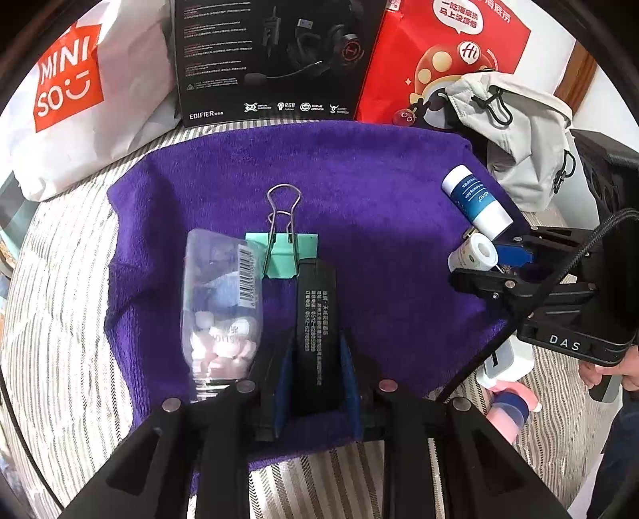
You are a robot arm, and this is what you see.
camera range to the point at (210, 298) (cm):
9.6
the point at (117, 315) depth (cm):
8.6
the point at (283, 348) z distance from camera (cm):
9.9
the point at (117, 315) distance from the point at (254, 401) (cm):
7.8
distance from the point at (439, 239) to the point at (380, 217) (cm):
5.4
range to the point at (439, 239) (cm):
18.3
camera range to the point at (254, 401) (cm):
6.9
